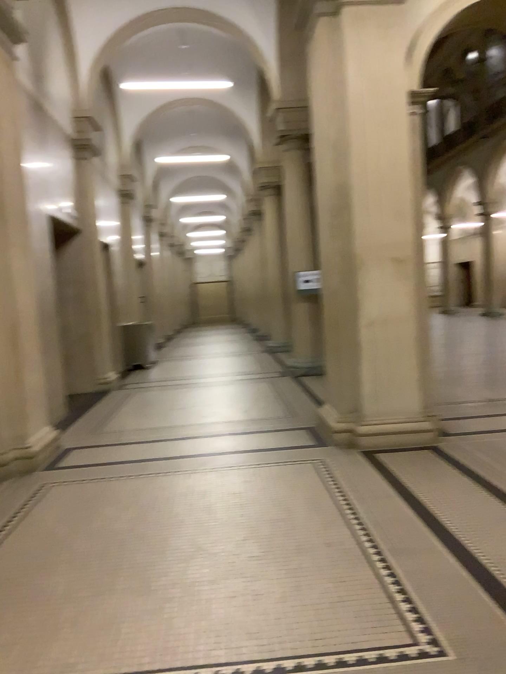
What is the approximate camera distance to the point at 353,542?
3.21m

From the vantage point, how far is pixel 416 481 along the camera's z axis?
162 inches

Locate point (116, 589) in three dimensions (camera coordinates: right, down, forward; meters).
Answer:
(-0.69, 1.32, 2.84)

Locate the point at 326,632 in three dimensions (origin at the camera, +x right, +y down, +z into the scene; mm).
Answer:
(319, 1287, 2389)

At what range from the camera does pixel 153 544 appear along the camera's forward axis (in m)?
3.34

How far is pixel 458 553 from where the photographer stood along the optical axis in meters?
3.01

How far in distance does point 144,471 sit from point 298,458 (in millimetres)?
1307

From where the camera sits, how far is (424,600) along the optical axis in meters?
2.57

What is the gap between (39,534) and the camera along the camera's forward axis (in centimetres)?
364

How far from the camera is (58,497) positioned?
431cm

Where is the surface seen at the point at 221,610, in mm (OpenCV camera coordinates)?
(-141, 1302, 2598)

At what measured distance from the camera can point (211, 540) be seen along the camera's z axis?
336 cm

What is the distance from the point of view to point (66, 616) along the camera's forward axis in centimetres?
263

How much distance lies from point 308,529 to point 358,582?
677mm
